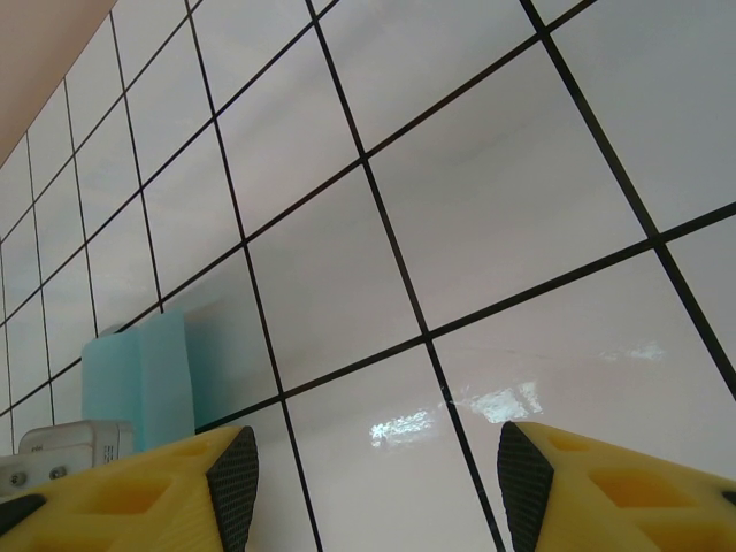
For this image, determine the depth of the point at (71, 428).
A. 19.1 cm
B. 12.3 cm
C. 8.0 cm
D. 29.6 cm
A
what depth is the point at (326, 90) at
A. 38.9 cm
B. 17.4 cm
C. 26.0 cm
C
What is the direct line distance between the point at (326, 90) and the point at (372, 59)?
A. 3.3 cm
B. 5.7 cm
A
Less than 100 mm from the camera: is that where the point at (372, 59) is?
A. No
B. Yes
A
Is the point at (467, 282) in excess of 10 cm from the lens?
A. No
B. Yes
B
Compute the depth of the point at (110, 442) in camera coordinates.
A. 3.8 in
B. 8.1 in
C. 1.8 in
B
